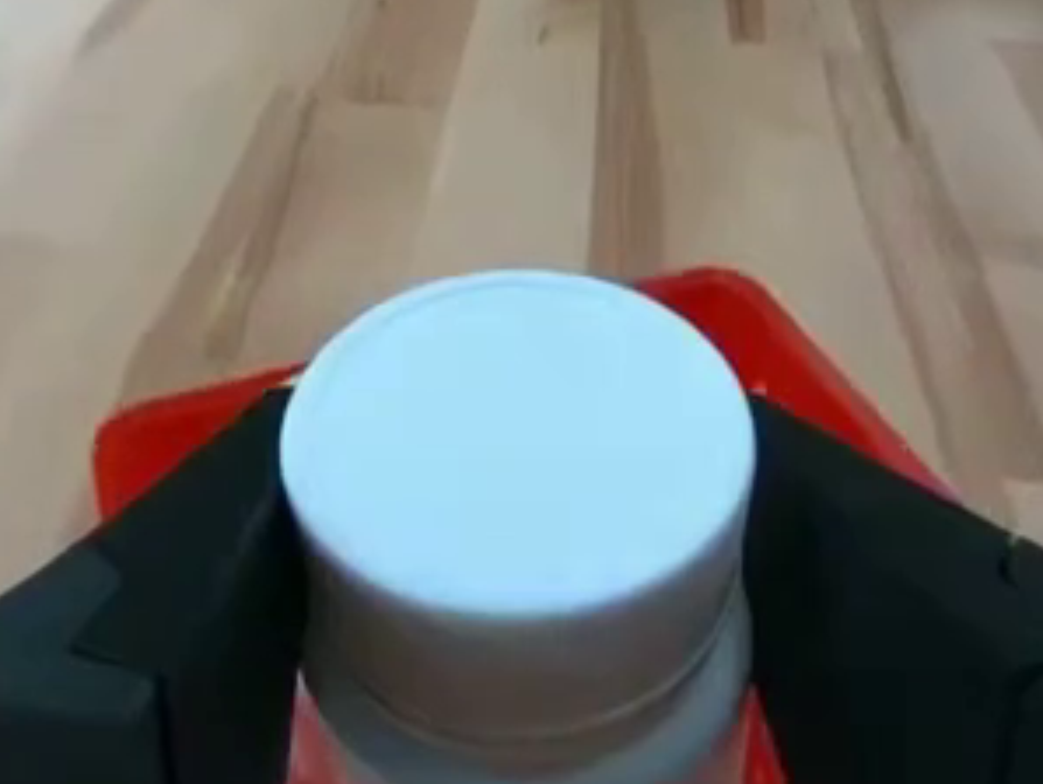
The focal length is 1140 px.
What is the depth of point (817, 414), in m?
0.178
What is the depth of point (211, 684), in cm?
6.9
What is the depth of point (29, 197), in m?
0.313
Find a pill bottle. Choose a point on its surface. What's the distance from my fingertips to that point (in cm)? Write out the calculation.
Where the fingertips would meet: at (518, 443), depth ≈ 11.0 cm
Pill bottle: at (516, 523), depth ≈ 7.8 cm
Forward = object depth - fingertip depth = 7.8 - 11.0 = -3.2 cm
Right of the fingertips ≈ -0.3 cm
Down from the fingertips ≈ 0.0 cm
Distance = √(forward² + right² + down²) = √((-3.2)² + (-0.3)² + 0.0²) = 3.2 cm
